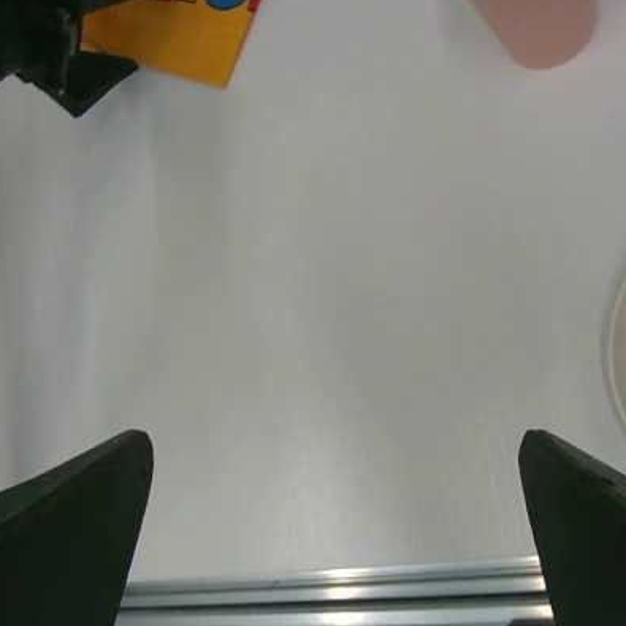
From the camera's view, if the gripper moved a little rightward, would the space between it and the round pink cup at (x=541, y=10) get larger or smaller?
Smaller.

To set a sponge in the same half of the image as the round pink cup at (x=541, y=10), should the robot put it in the left or right half?
Right.

